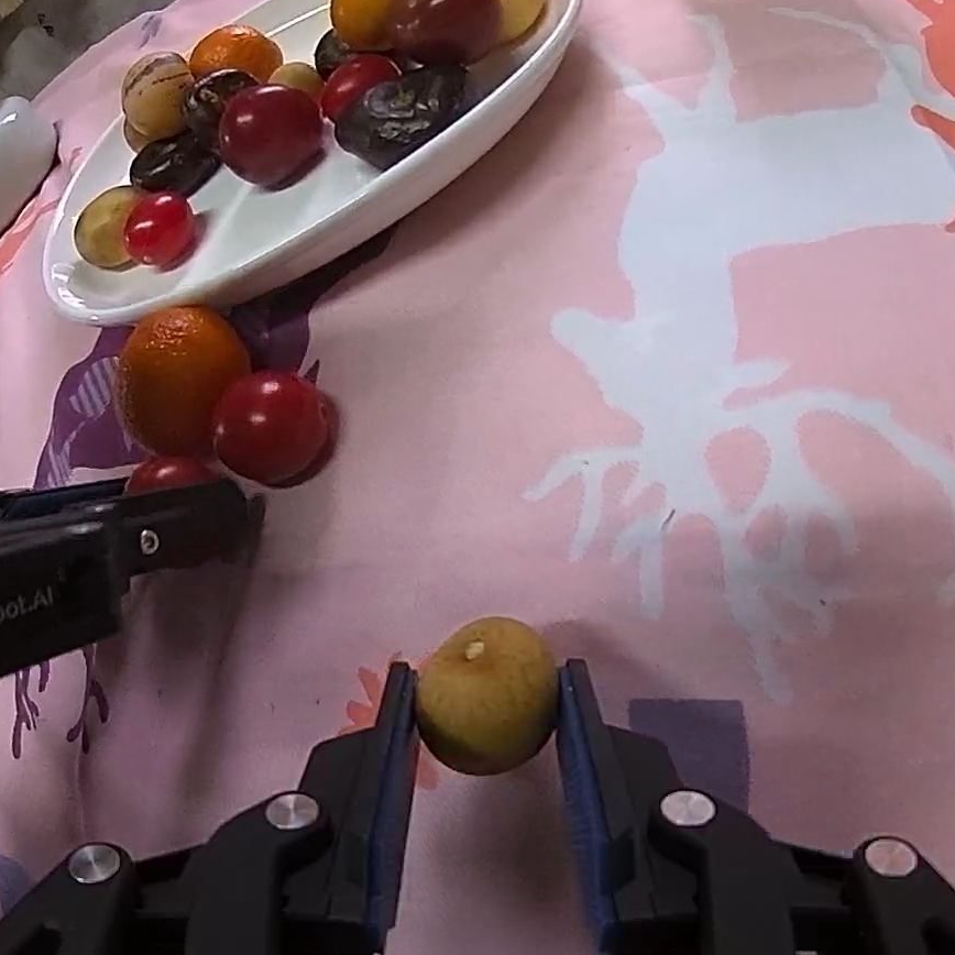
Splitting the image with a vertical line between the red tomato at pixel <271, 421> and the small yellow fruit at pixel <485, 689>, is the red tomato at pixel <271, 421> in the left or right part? left
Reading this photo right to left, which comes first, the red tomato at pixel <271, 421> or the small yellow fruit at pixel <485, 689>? the small yellow fruit
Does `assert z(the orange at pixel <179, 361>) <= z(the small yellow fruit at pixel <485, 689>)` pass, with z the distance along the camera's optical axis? no
